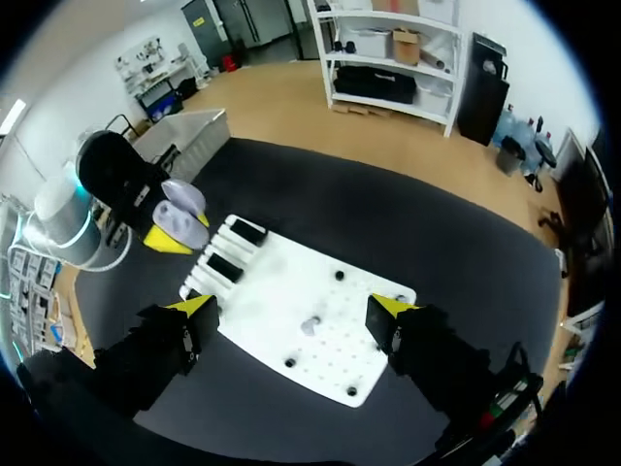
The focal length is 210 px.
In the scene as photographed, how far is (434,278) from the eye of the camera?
0.722 feet

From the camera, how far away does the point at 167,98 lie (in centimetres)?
257.3

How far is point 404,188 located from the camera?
0.294 metres

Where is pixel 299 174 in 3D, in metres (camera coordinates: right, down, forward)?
(0.001, -0.090, 0.351)

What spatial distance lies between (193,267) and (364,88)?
6.183 feet

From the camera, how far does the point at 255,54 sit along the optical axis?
3.002 m

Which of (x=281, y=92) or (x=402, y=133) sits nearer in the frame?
(x=402, y=133)

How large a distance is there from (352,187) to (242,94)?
288.4 centimetres

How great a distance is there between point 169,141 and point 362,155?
4.007ft

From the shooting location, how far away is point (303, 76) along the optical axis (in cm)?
235.0

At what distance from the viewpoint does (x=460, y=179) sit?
1.107 meters

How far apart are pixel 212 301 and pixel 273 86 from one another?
116.32 inches

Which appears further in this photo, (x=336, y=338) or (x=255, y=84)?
(x=255, y=84)

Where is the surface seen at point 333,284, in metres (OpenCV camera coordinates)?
(0.042, 0.071, 0.241)

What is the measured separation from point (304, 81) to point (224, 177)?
2.615 meters

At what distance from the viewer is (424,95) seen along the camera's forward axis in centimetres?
118.6

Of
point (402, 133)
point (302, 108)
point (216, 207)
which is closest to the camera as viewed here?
point (216, 207)

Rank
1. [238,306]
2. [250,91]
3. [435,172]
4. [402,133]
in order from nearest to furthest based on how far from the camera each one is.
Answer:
[238,306] → [435,172] → [402,133] → [250,91]

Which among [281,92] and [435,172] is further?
[281,92]

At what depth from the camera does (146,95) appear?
2.311 meters

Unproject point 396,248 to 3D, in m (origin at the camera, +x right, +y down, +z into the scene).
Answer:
(0.131, 0.029, 0.252)

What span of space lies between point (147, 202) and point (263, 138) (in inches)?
66.53

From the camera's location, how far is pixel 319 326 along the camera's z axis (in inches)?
8.60
